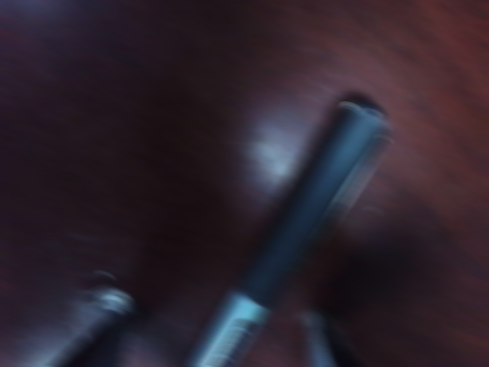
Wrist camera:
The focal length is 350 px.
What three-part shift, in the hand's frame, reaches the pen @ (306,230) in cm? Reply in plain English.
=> The end effector reaches the pen @ (306,230) with its fingertips after moving 2.4 centimeters right, 2.3 centimeters up and 1.1 centimeters forward.
